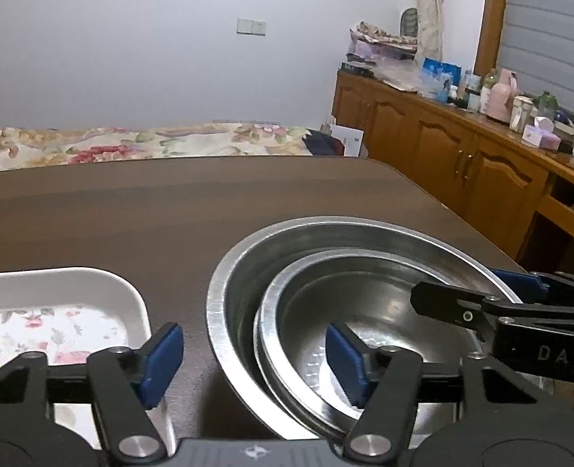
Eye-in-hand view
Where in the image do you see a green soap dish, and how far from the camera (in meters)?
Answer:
No green soap dish in view.
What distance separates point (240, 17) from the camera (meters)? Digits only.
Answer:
1.942
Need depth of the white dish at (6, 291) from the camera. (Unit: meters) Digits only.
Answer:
0.175
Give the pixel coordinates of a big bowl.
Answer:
(306, 238)
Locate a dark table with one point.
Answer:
(95, 212)
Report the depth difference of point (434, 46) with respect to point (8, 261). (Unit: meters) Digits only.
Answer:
1.697
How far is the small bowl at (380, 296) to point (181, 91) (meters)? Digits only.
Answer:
2.106
